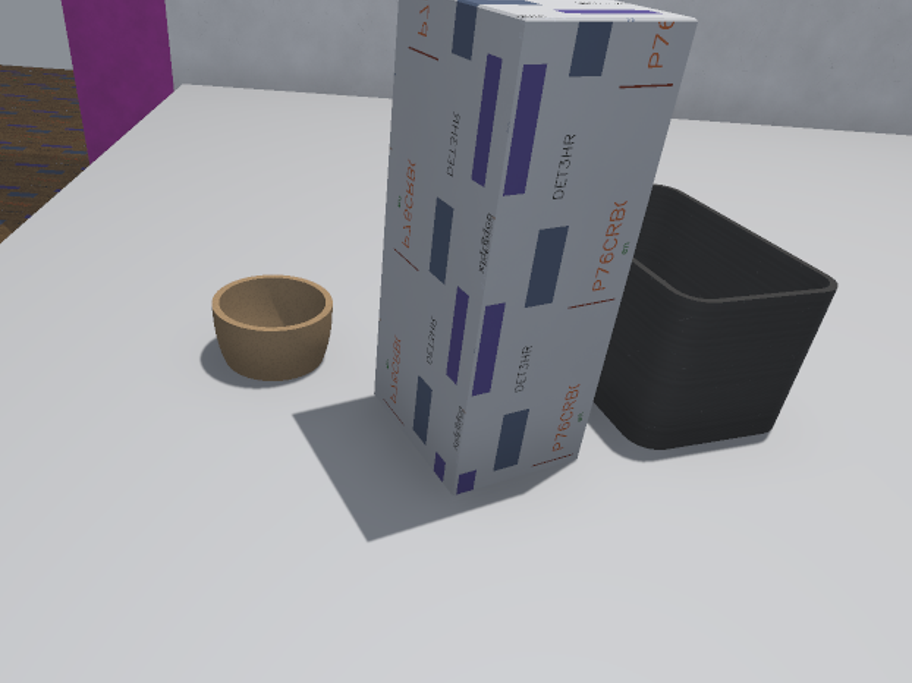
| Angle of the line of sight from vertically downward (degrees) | 60 |
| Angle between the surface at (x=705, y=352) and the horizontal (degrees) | 90 |
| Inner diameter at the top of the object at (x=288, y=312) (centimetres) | 6 |
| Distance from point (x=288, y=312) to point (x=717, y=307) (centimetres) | 23 |
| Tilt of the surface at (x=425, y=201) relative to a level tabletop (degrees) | 90 |
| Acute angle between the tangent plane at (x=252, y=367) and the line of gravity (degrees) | 12 |
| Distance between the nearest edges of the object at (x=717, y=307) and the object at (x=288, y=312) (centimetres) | 13 |
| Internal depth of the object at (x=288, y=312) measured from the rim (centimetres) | 3 |
